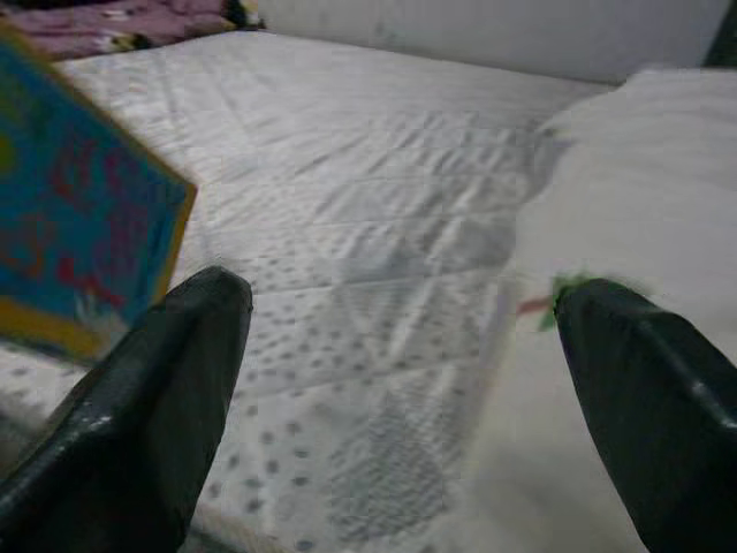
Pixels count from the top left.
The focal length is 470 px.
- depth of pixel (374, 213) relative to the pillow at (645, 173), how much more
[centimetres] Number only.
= 23.0
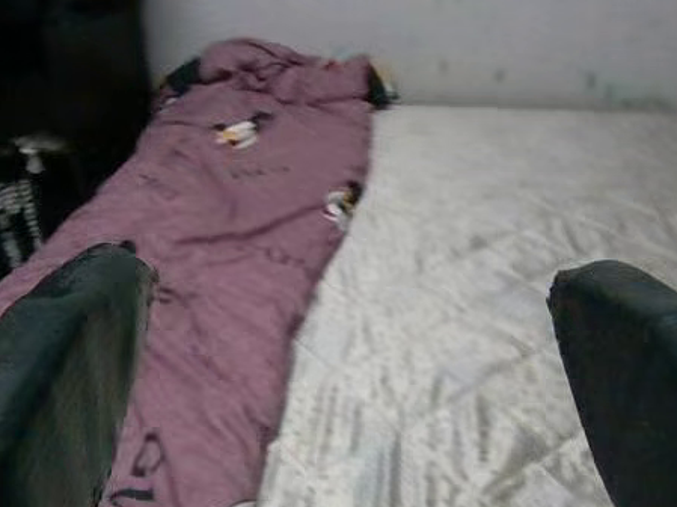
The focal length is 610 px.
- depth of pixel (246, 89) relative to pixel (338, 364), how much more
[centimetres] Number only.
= 61.1
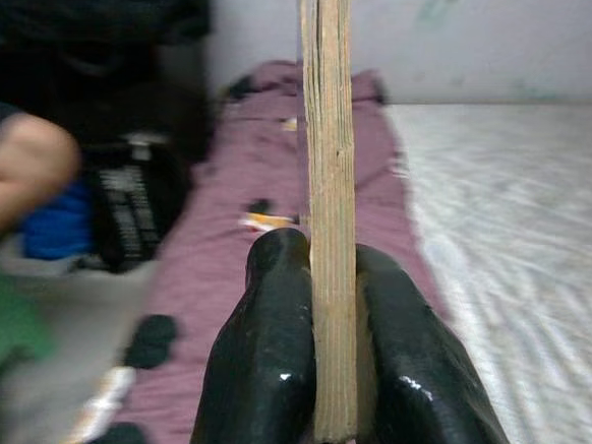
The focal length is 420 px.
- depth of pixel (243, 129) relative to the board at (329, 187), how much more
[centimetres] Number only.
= 96.3
